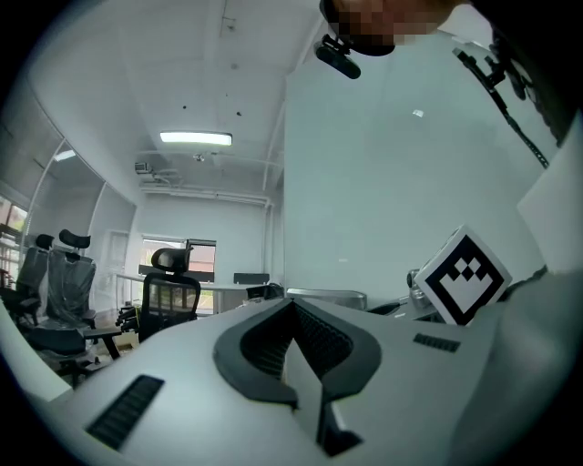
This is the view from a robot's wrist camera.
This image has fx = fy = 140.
[request] Find the depth of the surface at 259,276.
1. 10.22 m
2. 3.14 m
3. 18.44 m
4. 5.66 m
[reply] 2. 3.14 m
[request] Find the depth of the surface at 250,244.
1. 6.71 m
2. 3.41 m
3. 13.20 m
4. 1.74 m
[reply] 2. 3.41 m
[request] Tell me how far it is between the surface at 178,218 and the surface at 192,207.
1. 0.48 m
2. 0.88 m
[reply] 1. 0.48 m
[request] Along the viewing direction, how far away is the surface at 223,212?
1. 6.87 m
2. 3.38 m
[reply] 2. 3.38 m
